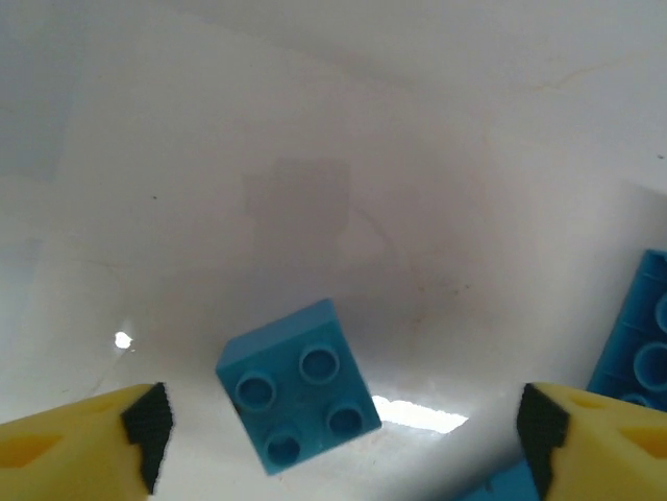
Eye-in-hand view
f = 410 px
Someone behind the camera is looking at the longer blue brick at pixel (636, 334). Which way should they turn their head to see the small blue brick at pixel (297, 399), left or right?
Left.

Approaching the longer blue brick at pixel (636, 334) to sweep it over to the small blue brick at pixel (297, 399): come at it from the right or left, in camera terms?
Right.

